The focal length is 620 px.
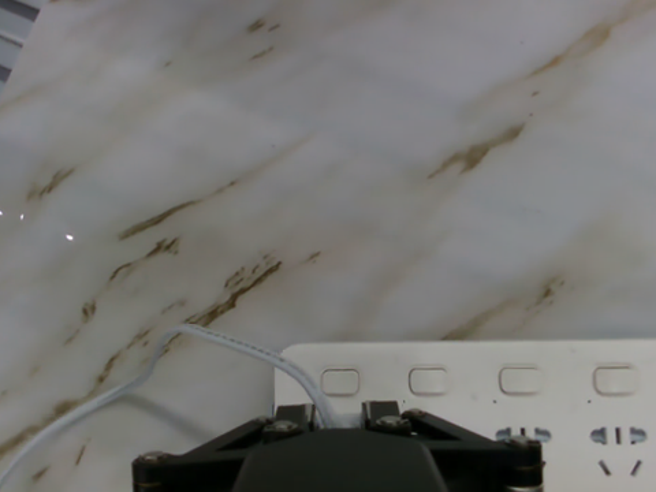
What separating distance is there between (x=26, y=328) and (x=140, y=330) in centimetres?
6.6

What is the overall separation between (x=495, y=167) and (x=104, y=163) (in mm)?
220

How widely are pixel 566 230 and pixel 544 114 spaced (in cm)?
6.4

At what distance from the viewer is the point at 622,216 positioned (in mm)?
318

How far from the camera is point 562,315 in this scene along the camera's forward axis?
0.315 metres

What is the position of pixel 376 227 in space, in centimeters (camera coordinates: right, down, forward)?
(2.6, -1.0, 33.4)

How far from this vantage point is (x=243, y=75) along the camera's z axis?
357mm

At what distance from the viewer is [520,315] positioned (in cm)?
31.7

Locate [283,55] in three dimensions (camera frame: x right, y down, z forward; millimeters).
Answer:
(-25, -109, 355)

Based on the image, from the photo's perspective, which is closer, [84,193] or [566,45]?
[566,45]

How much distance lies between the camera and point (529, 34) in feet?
1.109

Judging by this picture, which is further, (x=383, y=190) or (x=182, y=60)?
(x=182, y=60)

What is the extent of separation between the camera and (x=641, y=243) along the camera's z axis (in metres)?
0.315

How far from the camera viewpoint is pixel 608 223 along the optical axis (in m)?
0.318

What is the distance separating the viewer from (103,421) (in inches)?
13.31

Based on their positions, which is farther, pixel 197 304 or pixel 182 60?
pixel 182 60

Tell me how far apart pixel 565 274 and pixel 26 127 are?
31.6 centimetres

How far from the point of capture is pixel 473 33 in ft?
1.123

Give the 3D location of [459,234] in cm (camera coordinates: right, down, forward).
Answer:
(7.0, -0.6, 32.8)

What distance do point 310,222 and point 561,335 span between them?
5.66 inches

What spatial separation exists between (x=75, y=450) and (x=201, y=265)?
4.72 inches
